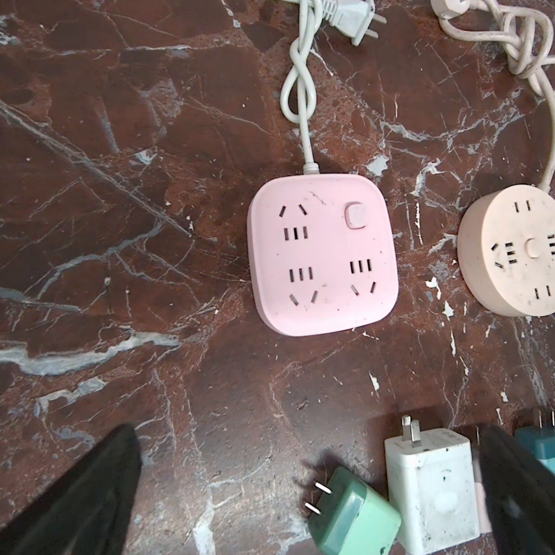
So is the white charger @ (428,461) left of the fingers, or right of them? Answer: right
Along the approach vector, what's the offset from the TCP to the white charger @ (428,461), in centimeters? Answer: 8.6 centimeters
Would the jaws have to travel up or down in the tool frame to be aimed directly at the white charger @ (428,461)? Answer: down
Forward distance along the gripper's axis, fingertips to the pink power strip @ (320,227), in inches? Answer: 6.1 inches
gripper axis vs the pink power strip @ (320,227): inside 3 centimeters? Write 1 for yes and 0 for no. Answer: 1
